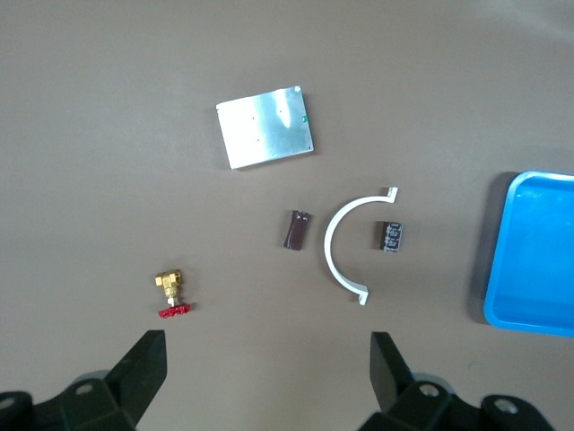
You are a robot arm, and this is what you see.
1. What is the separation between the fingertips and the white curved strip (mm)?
428 millimeters
